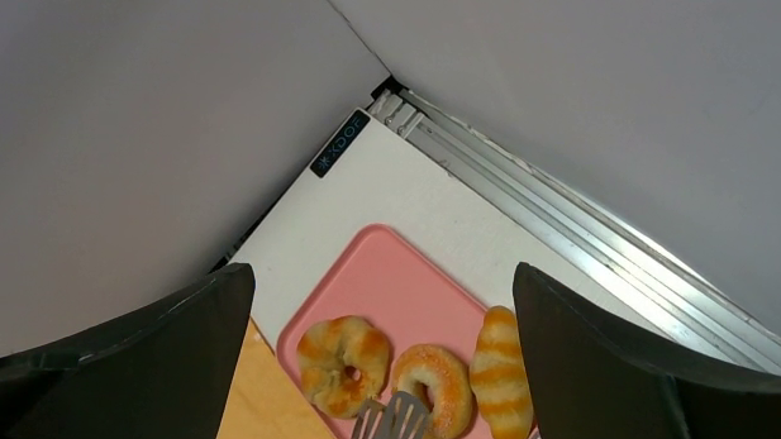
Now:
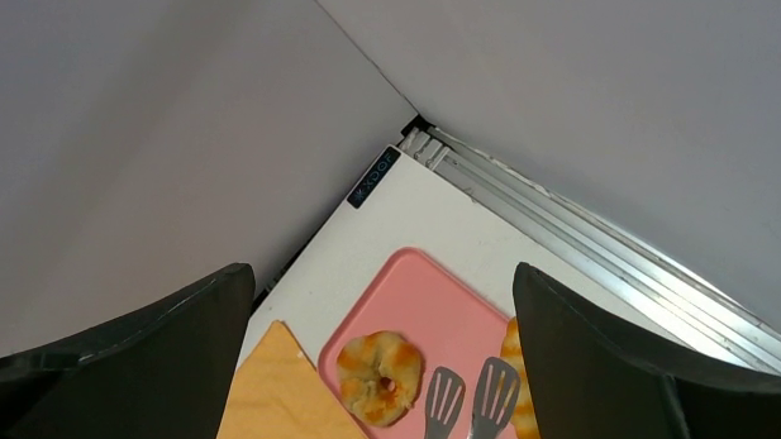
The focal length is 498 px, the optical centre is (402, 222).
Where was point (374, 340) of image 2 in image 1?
[338, 327]
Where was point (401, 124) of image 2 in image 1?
[372, 86]
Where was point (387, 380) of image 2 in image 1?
[353, 368]
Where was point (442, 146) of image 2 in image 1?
[416, 111]
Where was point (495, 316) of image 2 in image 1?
[471, 304]
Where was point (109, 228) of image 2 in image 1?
[30, 198]
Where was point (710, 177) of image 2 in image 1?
[735, 172]
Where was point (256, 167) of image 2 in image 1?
[206, 130]
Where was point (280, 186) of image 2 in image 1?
[234, 152]
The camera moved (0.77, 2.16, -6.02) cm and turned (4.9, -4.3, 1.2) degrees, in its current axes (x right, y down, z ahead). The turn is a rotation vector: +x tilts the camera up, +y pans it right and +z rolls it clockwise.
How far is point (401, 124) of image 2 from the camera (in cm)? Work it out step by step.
In image 1: (372, 86)
Lens distortion: small
Without the rotation = (372, 86) rotated by (-4.9, 4.3, -1.2) degrees = (407, 131)
Disparity in y = 131 - 124 = 7 px, too small to triangulate
Depth by eye ~ 78.5 cm
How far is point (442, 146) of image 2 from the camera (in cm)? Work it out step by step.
In image 1: (416, 111)
Lens distortion: small
Without the rotation = (416, 111) rotated by (-4.9, 4.3, -1.2) degrees = (451, 154)
Disparity in x = 451 - 442 = 9 px, too small to triangulate
Depth by eye ~ 76.4 cm
